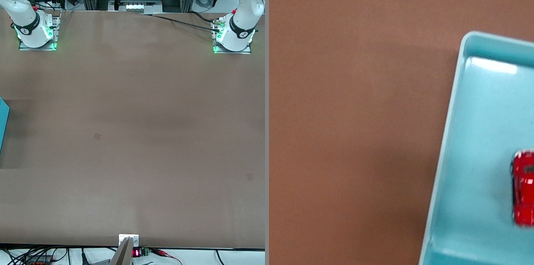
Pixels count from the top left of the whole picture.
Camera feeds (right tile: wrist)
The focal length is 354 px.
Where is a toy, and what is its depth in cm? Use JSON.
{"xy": [529, 186], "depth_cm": 46.3}
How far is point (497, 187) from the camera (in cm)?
51.9
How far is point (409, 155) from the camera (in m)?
0.516
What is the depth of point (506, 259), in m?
0.536
